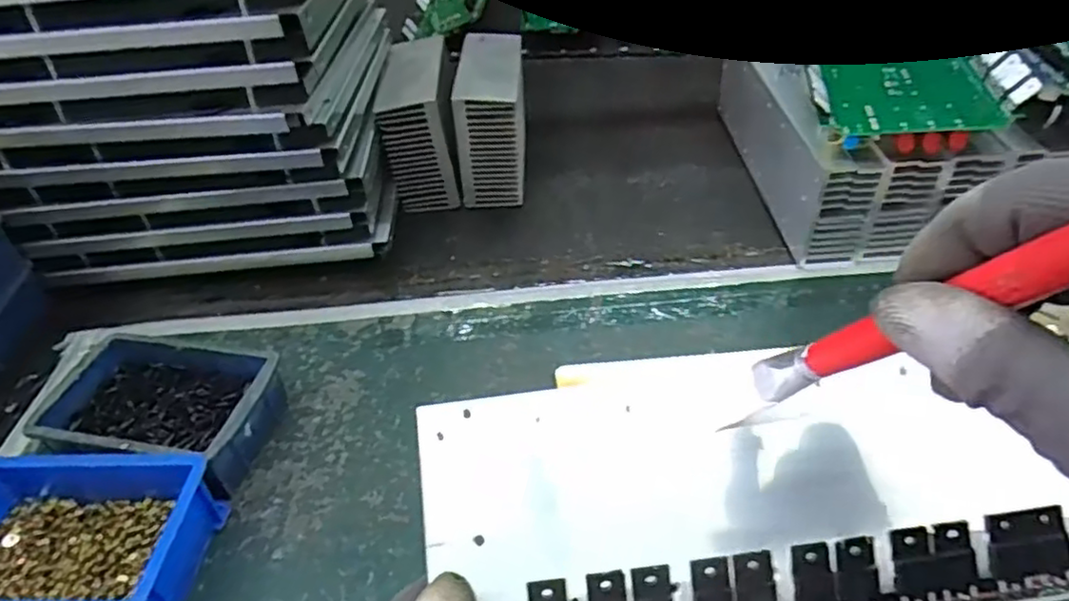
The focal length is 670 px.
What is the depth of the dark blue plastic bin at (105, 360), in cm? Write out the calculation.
Opposite edges: (69, 371), (272, 431)
True span ≈ 14.7 cm
Span in the image = √((272 − 69)² + (431 − 371)²) = 212 px
Depth = focal length × true span / span in the image = 670 × 14.7 / 212 = 46.5 cm
